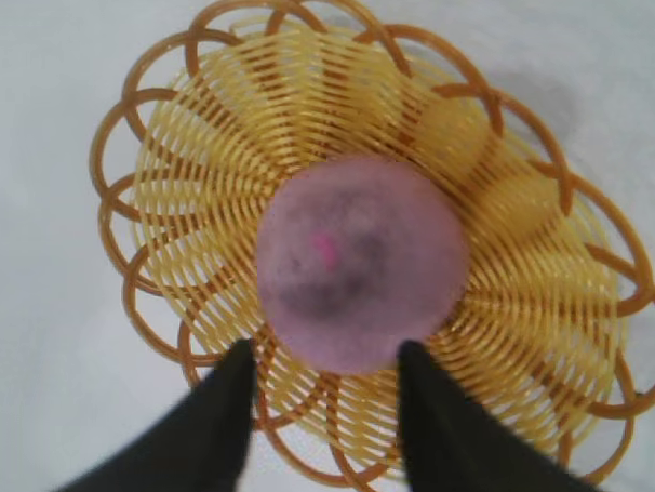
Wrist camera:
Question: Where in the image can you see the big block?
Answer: I can't spot any big block.

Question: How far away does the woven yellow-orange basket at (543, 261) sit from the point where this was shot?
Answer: About 6.1 in

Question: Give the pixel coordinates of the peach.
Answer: (359, 275)

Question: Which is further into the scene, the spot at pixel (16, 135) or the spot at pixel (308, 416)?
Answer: The spot at pixel (16, 135)

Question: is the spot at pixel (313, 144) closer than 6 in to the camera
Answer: No

